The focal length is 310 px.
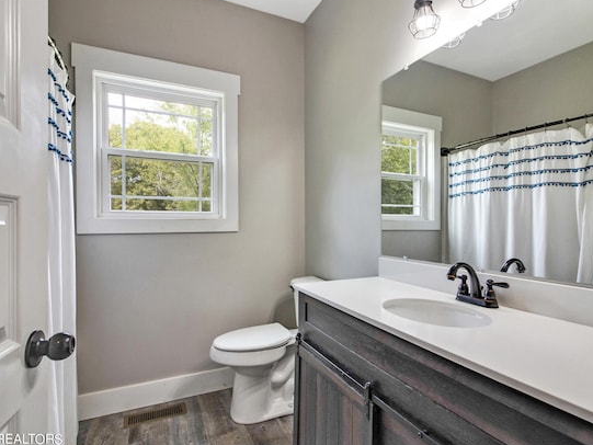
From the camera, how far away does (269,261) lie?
248cm

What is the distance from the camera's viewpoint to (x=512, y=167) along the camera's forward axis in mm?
1125

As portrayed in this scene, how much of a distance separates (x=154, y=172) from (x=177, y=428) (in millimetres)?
1628

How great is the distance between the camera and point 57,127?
146 cm

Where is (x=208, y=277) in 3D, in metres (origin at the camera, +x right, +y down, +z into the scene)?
(-0.63, 0.40, 2.30)

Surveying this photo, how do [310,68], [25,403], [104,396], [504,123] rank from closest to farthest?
[25,403]
[504,123]
[104,396]
[310,68]

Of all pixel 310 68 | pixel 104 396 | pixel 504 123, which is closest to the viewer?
pixel 504 123

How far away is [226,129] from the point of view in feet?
7.65

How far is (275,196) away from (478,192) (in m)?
1.54

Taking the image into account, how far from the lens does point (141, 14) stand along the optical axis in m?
2.14

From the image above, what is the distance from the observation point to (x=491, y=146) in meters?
1.19

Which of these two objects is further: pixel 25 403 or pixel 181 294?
pixel 181 294

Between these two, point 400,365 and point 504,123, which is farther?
point 504,123

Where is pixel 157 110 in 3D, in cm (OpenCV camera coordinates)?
(-97, -79, 227)

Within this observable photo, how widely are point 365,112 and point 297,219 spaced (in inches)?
41.5

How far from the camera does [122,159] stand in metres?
2.17

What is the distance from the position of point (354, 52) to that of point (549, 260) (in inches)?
62.1

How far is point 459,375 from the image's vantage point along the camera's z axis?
0.66 m

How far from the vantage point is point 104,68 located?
6.68 feet

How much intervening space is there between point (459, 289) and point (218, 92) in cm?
206

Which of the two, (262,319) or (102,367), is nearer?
(102,367)

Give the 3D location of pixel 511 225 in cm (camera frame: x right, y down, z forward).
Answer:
(80, 1, 112)

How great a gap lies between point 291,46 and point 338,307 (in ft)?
7.40
